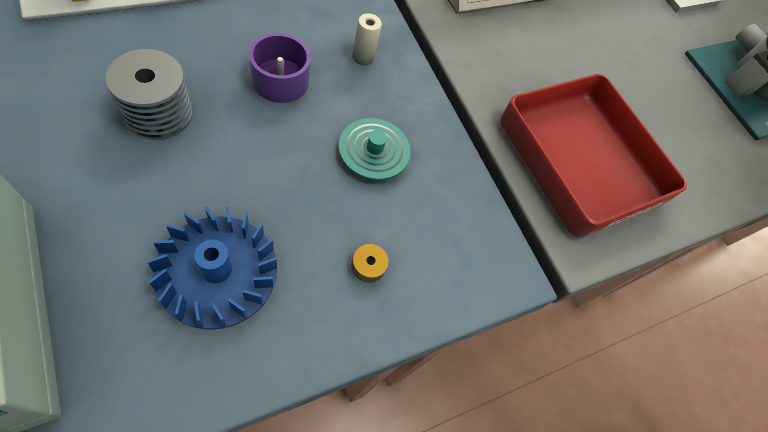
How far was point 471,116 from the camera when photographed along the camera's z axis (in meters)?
0.437

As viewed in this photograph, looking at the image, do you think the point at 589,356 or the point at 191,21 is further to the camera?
the point at 589,356

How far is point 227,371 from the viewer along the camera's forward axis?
305 millimetres

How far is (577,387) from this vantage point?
1.174 m

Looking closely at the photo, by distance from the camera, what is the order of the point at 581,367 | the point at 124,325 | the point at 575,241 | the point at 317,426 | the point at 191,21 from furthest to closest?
the point at 581,367, the point at 317,426, the point at 191,21, the point at 575,241, the point at 124,325

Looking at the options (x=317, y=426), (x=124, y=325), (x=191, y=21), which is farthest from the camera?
(x=317, y=426)

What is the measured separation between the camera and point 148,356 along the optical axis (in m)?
0.301

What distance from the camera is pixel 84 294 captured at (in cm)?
31.0

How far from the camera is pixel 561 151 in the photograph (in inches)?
17.00

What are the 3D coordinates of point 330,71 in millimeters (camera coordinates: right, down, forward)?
(-47, -127, 431)

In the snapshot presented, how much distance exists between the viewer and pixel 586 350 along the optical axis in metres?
1.221

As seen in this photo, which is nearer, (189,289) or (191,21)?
(189,289)

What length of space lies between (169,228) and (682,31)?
57.1 centimetres

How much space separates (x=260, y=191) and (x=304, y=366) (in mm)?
132

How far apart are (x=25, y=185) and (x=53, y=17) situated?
0.522 ft

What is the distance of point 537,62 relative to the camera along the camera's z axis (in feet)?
1.589

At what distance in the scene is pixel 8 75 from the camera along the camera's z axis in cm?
37.1

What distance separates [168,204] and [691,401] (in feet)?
4.397

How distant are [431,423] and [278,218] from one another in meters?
0.869

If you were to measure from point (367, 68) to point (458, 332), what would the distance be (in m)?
0.244

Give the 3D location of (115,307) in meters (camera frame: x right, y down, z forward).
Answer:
(-0.170, 0.058, 0.310)

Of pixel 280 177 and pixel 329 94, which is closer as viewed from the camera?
pixel 280 177

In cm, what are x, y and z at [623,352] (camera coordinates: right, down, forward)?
(60.5, 34.5, 123.7)
